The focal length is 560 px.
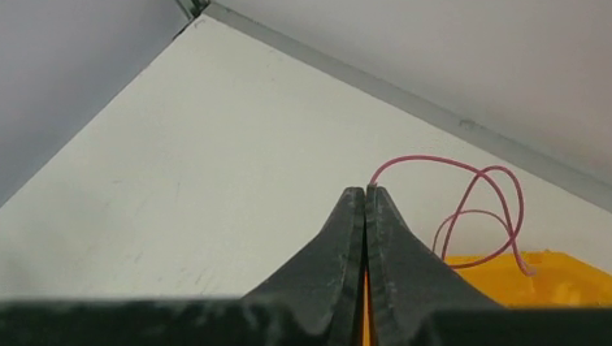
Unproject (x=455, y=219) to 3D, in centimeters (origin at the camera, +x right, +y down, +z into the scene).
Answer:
(11.9, 3.7, 43.9)

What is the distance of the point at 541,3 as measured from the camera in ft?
1.018

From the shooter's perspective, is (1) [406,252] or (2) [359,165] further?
(2) [359,165]

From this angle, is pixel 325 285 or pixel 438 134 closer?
pixel 325 285

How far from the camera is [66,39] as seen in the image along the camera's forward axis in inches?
25.89

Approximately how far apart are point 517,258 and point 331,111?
0.858 ft

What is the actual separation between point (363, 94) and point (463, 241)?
0.183 m

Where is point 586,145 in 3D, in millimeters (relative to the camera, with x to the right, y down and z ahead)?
(206, -20, 390)

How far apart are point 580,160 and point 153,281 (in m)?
0.372

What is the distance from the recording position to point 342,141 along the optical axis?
52.0 cm

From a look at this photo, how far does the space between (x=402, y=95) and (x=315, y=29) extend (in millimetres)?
113

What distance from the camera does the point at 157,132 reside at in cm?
61.4

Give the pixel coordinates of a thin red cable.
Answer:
[484,174]

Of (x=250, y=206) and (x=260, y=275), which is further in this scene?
(x=250, y=206)

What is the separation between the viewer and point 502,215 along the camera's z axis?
42.7cm

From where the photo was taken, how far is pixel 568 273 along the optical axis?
326mm

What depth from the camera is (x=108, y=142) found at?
63.3cm

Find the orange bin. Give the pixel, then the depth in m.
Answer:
[554, 280], 0.333 m

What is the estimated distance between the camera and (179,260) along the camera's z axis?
517 mm
